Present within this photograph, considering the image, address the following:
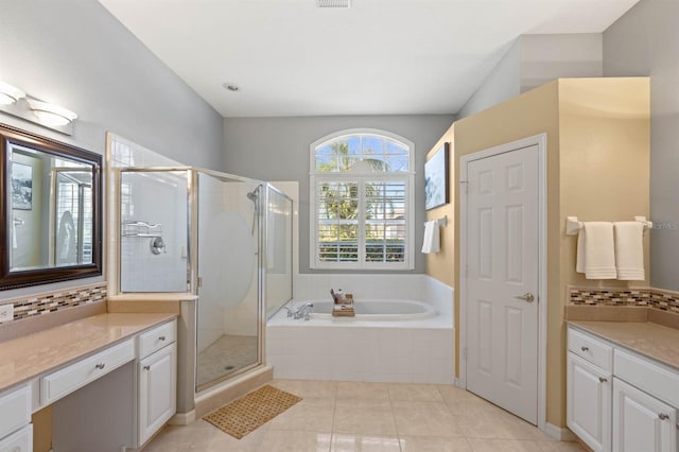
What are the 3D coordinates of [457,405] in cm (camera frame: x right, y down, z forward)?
(96, 145, 254)

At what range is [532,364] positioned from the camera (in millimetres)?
2273

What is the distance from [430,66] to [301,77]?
1.25 meters

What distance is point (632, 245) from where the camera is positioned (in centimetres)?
200

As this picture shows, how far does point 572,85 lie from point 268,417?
3.19 meters

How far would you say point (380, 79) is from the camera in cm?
318

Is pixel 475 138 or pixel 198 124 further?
pixel 198 124

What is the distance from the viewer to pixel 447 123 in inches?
162

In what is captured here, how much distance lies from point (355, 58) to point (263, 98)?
1.34m

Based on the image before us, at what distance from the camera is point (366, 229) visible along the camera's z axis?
4242mm

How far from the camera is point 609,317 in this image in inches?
81.9

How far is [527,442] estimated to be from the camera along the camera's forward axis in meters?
2.09

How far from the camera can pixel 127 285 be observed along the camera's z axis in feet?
7.62

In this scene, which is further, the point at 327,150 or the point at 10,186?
the point at 327,150

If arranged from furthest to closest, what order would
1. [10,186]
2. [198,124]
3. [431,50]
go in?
[198,124] > [431,50] > [10,186]

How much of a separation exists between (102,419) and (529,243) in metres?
3.00

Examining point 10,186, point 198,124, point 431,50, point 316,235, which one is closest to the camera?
point 10,186

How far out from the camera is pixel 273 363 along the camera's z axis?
2973mm

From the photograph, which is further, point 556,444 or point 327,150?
point 327,150

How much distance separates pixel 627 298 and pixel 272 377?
9.34 feet

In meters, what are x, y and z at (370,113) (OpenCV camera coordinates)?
(0.41, -1.47, 4.09)

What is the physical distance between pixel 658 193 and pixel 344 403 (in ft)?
8.74

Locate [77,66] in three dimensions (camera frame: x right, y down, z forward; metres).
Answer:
(-1.66, -1.01, 1.99)
